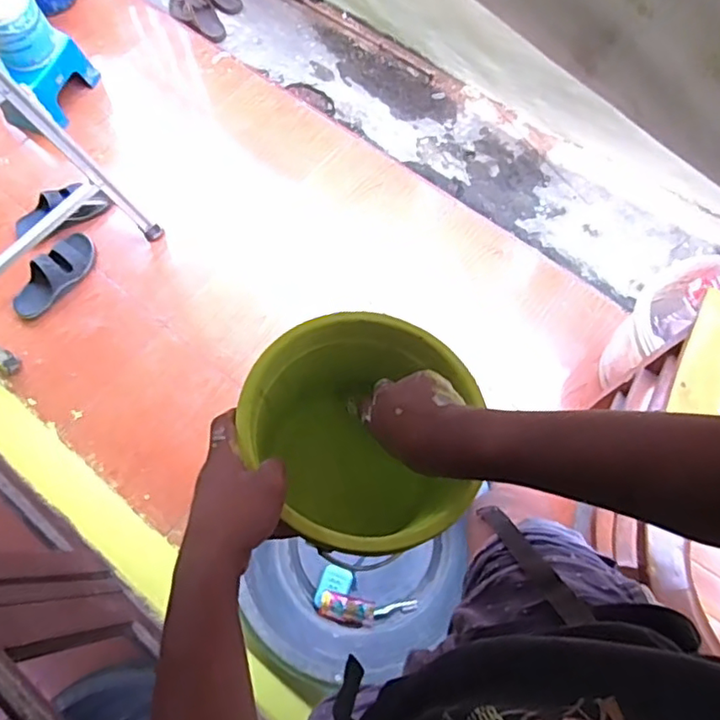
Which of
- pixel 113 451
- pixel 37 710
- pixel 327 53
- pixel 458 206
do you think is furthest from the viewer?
pixel 327 53

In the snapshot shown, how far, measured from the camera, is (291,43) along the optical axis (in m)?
2.220

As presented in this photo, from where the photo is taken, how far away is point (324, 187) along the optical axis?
1.988 meters

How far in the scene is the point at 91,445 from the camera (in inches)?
64.28

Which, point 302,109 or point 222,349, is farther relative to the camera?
point 302,109

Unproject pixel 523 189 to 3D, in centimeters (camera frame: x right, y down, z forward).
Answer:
(52.7, -54.8, 188.3)

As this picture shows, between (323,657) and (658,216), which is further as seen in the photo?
(658,216)

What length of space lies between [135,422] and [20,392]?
1.094 feet

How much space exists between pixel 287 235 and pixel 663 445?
1.655 m

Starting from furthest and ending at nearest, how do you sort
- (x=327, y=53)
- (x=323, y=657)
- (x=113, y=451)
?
(x=327, y=53) > (x=113, y=451) > (x=323, y=657)

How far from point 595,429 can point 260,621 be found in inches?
39.53

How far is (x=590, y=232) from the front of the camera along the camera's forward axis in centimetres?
177.7

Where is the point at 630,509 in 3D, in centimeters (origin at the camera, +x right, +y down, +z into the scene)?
(18.2, 10.1, 39.8)

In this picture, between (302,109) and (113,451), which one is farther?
(302,109)

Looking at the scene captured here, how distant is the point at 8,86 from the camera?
133.7 cm

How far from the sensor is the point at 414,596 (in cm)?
140.3

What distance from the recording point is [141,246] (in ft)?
5.904

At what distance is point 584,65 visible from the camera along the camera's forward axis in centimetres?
53.2

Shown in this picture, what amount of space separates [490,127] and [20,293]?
5.176 feet

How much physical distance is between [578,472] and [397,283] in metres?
1.409

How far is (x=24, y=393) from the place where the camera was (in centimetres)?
168.1

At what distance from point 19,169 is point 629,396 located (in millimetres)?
1984

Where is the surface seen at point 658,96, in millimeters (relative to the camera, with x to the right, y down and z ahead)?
(261, -230, 505)
